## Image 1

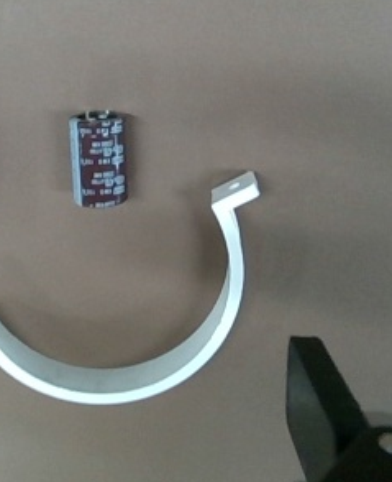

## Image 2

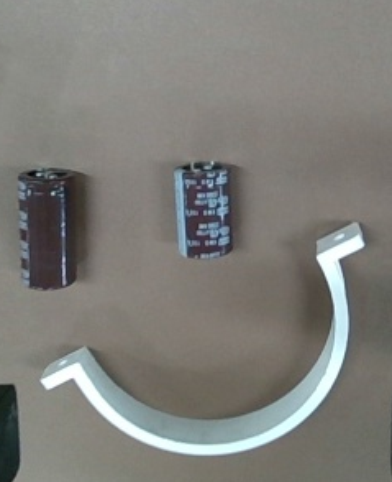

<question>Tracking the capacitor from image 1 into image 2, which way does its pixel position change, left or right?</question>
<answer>right</answer>
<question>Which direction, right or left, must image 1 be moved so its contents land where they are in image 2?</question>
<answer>right</answer>
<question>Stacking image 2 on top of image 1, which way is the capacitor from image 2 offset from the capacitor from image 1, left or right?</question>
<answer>right</answer>
